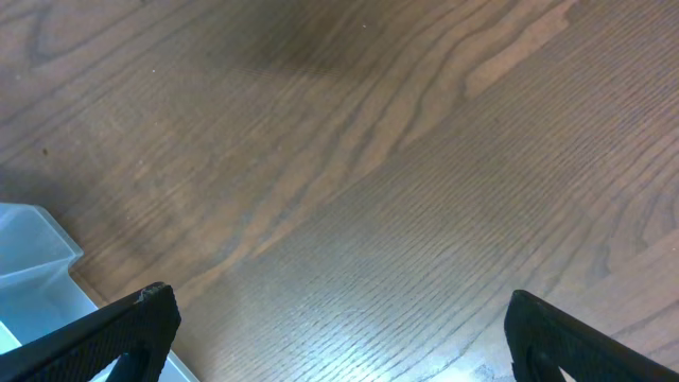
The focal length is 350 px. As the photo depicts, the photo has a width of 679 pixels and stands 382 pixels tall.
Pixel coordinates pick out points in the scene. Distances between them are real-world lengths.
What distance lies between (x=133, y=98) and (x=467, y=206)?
0.30 meters

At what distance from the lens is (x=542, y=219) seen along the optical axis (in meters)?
0.28

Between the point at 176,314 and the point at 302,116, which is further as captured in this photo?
the point at 302,116

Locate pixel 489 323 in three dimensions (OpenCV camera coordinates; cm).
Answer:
(12.5, 10.9, 27.9)

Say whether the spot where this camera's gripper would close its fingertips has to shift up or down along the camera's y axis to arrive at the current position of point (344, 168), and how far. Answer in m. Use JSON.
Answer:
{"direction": "up", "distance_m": 0.053}

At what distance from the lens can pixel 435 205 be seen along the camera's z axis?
283 mm

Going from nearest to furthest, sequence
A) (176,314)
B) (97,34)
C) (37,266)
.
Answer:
(176,314), (37,266), (97,34)

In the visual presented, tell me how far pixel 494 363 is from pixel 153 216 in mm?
311

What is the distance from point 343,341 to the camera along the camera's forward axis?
0.937 feet

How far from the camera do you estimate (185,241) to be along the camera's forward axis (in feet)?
0.96

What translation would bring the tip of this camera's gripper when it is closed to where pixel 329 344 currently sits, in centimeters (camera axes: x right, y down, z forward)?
(-0.6, 9.4, 19.1)

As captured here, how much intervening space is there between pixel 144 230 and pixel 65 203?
0.08 meters

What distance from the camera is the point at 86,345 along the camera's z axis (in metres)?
0.07

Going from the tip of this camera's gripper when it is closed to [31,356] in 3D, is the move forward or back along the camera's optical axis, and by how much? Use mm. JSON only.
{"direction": "back", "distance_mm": 34}

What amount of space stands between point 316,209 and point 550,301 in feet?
0.67

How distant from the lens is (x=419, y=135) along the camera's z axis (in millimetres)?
284

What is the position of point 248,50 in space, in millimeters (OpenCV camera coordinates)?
(-75, -119, 292)

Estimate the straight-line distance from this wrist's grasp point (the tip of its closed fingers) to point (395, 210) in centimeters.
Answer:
19.6

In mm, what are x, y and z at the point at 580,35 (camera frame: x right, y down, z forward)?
(199, -126, 278)

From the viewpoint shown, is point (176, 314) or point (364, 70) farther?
point (364, 70)

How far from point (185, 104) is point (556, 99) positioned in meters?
0.31

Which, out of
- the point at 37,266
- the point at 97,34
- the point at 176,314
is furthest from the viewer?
the point at 97,34

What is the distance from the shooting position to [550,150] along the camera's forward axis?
0.28 meters

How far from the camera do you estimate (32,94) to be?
0.30 meters

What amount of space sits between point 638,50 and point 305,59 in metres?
0.27

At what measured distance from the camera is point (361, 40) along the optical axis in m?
0.29

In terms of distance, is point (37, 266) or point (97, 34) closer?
point (37, 266)
